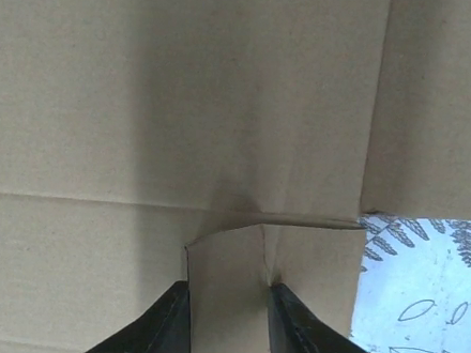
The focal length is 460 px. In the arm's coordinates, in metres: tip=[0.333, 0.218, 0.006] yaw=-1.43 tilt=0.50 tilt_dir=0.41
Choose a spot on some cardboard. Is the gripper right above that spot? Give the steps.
Cardboard: at (40, 125)
Where the gripper would land: (229, 294)
Offset right in the image ~ -0.058 m
Offset up in the image ~ 0.053 m
Image right, in the arm's axes = (cos(yaw), sin(yaw)) = (cos(-1.43), sin(-1.43)) = (0.140, -0.990)
Image up, in the arm's axes = (-sin(yaw), cos(yaw)) = (0.990, 0.140)
Move = offset right * image right + offset up * image up = -0.058 * (0.140, -0.990) + 0.053 * (0.990, 0.140) = (0.044, 0.065) m
New position = tip + move = (0.333, 0.218) + (0.044, 0.065) = (0.377, 0.283) m
Distance to move = sqrt(0.044**2 + 0.065**2) = 0.078 m
Lined up (within 0.02 m)? 0.078 >= 0.02, so no
